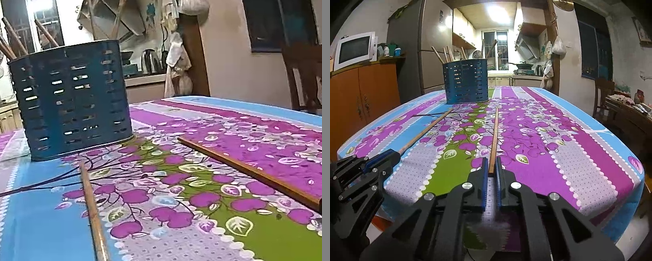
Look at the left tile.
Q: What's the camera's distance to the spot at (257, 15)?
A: about 186.7 centimeters
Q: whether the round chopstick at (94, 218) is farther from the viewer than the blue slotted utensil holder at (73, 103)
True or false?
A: false
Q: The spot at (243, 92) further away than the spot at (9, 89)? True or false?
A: false
